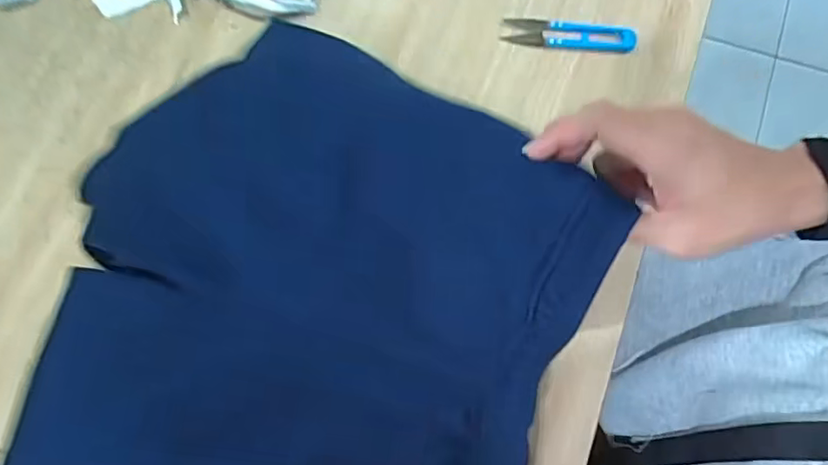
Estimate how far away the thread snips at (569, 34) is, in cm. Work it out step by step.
Edges: (501, 30), (638, 41)
Physical size ≈ 12.4 cm
Apparent size = √((638 − 501)² + (41 − 30)²) = 137 px
Focal length ≈ 580 px
Distance = focal length × physical size / apparent size = 580 × 12.4 / 137 = 52.5 cm
